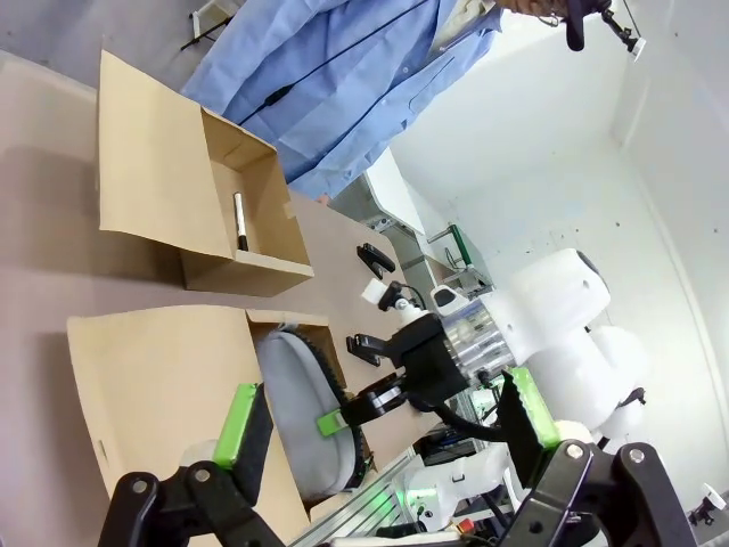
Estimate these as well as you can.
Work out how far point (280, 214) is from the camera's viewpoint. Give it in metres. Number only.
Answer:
0.65
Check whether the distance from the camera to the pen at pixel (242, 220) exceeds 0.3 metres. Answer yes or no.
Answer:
Yes.
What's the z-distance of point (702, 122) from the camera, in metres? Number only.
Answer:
2.09
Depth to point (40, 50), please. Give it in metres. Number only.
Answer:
1.09
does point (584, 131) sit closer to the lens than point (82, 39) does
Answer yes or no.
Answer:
No.
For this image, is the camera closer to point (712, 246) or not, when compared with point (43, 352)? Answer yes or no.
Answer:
No.
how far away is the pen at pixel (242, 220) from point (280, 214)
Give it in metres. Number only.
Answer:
0.06
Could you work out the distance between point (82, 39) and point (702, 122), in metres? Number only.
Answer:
3.78
